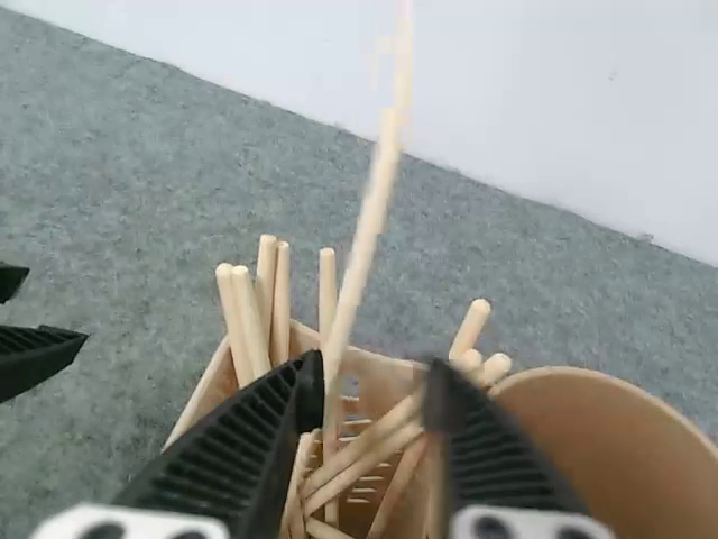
> Given 120 cm, is the spot at x=427, y=145 nearer the camera than that? Write 1 for yes and 0 for no.
1
> Looking at this photo, what's the depth of the white wall at x=561, y=91 in cm?
Roughly 43.9 cm
> What's the range from the camera to the spot at x=154, y=349 in cm?
Roughly 32.0 cm
> is the spot at x=193, y=140 further away than 80 cm from cam
Write 1 for yes and 0 for no.
0
> Tell me if the spot at x=304, y=56 is nearer to the camera than 100 cm. Write 1 for yes and 0 for no.
1
